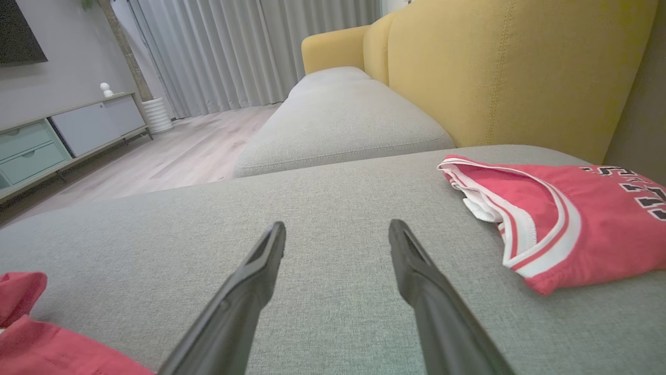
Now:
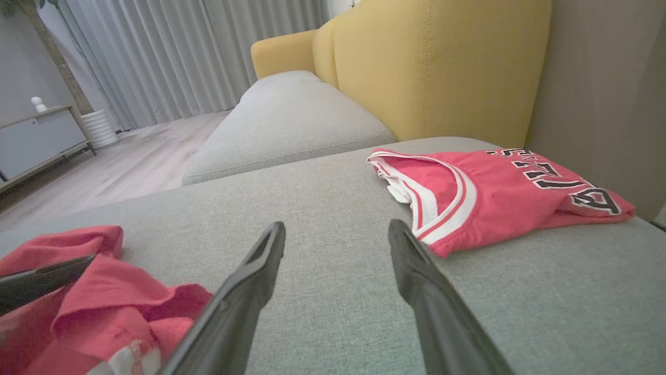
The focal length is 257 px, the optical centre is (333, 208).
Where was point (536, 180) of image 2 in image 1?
[652, 209]
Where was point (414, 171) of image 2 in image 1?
[499, 185]
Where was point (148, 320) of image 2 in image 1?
hidden
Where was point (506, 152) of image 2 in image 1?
[603, 170]
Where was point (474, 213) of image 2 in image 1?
[581, 244]
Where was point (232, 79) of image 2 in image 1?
[280, 74]
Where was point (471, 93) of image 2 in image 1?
[550, 98]
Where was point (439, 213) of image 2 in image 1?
[538, 240]
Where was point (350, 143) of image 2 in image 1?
[406, 145]
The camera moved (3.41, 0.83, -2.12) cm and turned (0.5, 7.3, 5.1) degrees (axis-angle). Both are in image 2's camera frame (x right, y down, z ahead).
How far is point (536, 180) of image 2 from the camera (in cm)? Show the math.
Match in image 1: (652, 209)
Lens distortion: too large to triangulate
Depth by eye ≈ 24.6 cm
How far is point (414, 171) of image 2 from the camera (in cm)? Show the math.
Match in image 1: (499, 185)
Lens distortion: small
With the camera's turn undone = (499, 185) rotated by (-0.5, -7.3, -5.1) degrees = (453, 176)
Disparity in x = 453 − 414 = 39 px
Pixels from centre = 453 − 333 = 120 px
Depth = (focal length × move right − pixels from centre × move ahead) ÷ disparity = (257 × 3.41 − 120 × (-2.12)) ÷ 39 = (876.37 − (-254.4)) ÷ 39 = 1130.77 ÷ 39 = 29.0 cm
